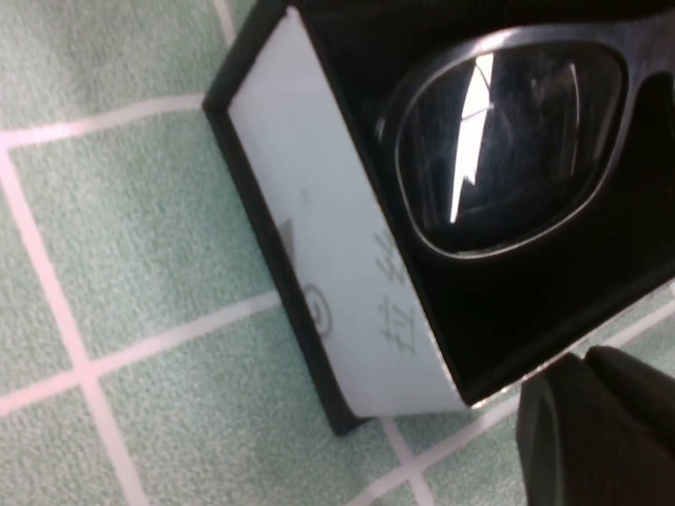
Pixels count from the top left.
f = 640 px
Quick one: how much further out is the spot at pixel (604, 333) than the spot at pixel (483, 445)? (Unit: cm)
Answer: 2.4 cm.
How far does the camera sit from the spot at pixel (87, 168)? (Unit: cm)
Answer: 10.9 cm.
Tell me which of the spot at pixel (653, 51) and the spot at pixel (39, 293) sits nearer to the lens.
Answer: The spot at pixel (39, 293).
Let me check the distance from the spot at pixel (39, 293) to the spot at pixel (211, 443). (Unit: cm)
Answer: 3.6 cm.
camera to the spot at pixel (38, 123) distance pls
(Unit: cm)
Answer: 10.8 cm.
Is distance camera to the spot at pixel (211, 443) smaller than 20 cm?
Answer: Yep.
